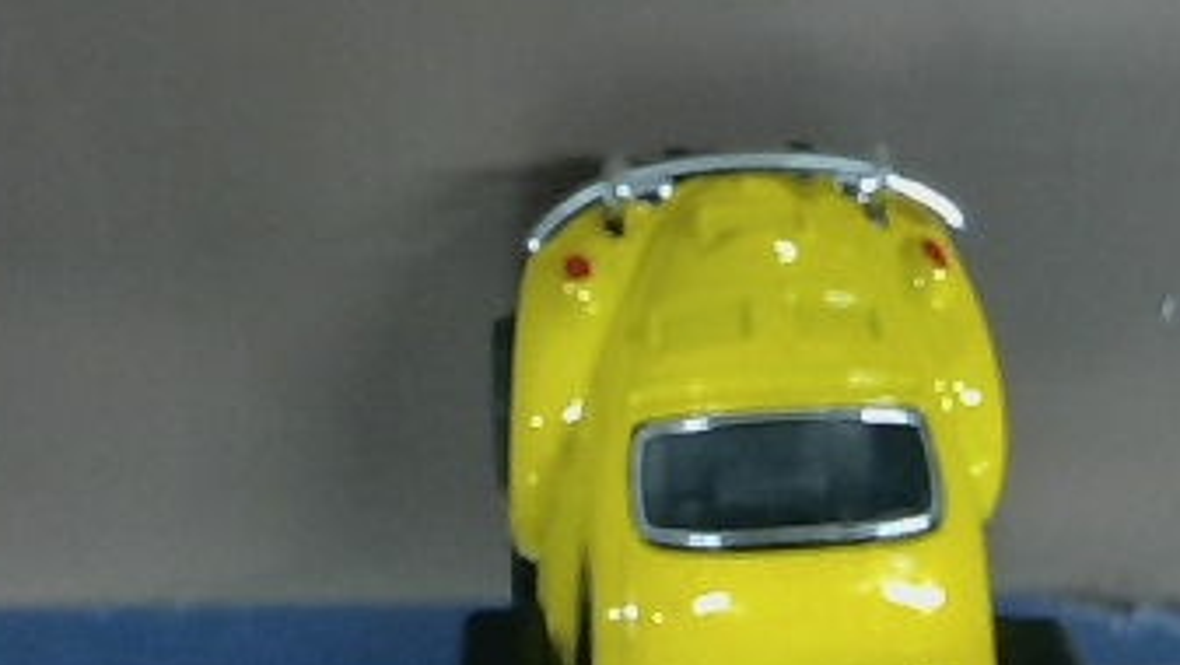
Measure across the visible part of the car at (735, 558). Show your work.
Actual size ≈ 4.2 cm
Edge pixels: (519, 558), (985, 558)
Size in the image = 985 − 519 = 466 px
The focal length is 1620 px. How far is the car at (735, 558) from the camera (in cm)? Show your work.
Depth = focal length × actual size / size in the image = 1620 × 4.2 / 466 = 14.6 cm
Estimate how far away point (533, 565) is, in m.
0.152
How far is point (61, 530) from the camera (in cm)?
18.0
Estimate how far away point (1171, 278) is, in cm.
18.0
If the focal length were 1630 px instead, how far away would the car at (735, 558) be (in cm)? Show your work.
Depth = focal length × actual size / size in the image = 1630 × 4.2 / 466 = 14.7 cm
